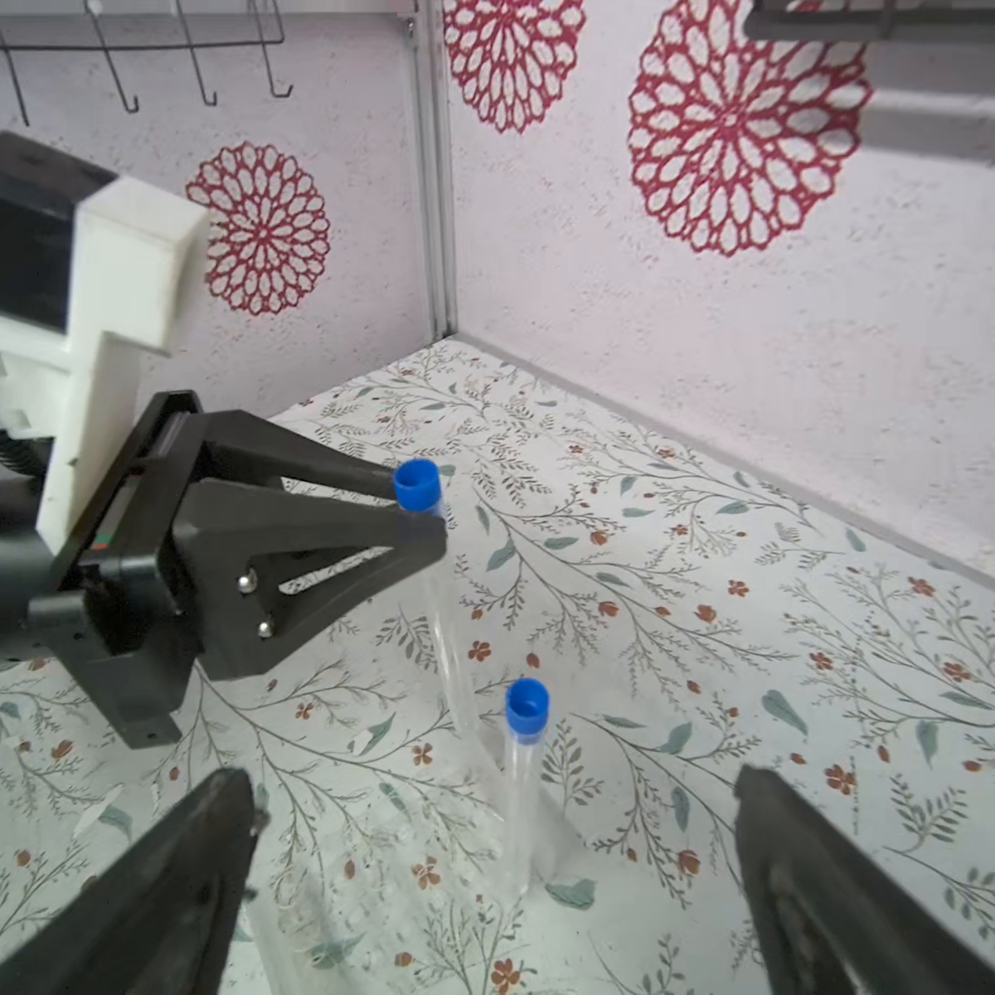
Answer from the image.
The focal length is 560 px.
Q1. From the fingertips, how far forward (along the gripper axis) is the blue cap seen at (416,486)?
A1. Still 11.1 cm.

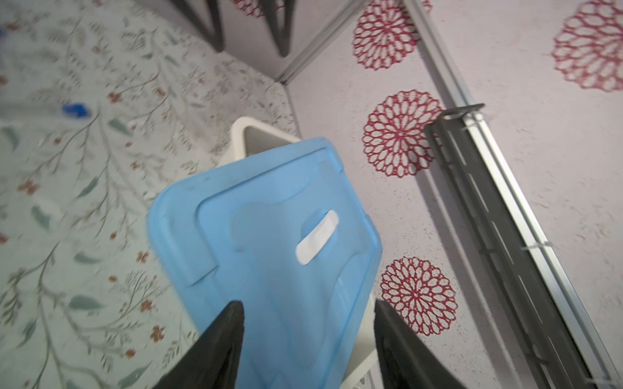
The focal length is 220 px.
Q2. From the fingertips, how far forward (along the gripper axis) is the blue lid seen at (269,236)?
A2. Still 11.4 cm.

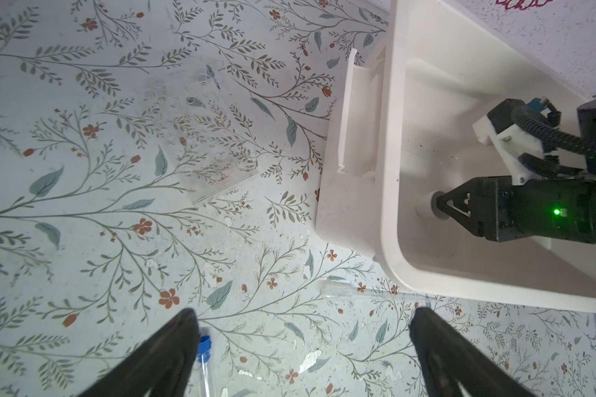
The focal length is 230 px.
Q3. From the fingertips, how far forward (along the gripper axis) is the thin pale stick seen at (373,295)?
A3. Still 16.7 cm.

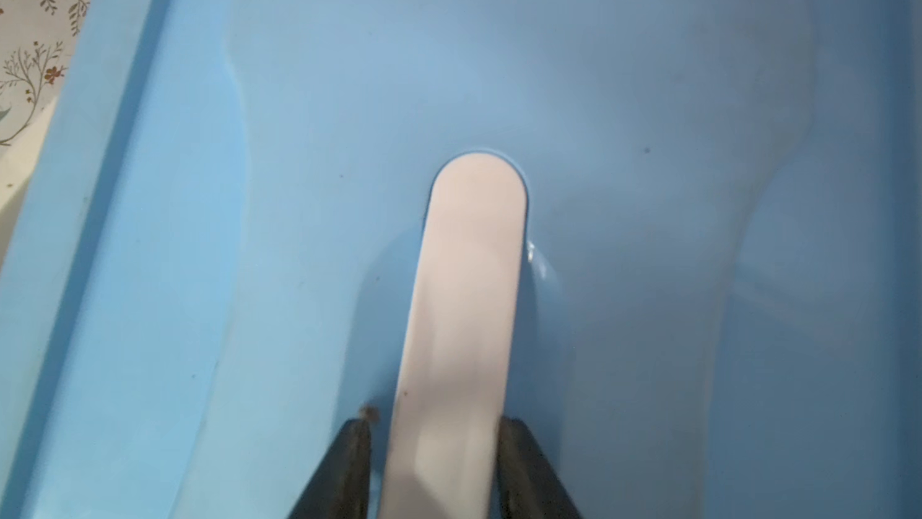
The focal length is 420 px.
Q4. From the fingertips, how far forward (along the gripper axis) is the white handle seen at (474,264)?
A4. Still 2.1 cm.

